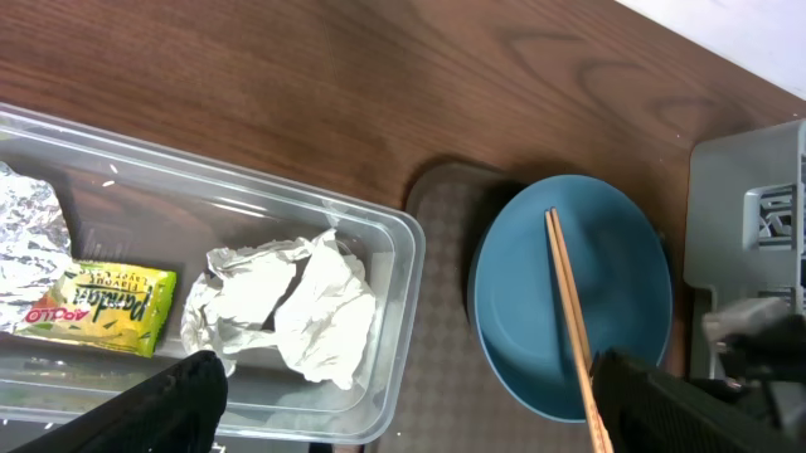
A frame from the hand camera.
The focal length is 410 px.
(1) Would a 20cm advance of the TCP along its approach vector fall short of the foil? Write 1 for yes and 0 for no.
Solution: 0
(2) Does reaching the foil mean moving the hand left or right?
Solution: With the gripper as reference, the foil sits to the left.
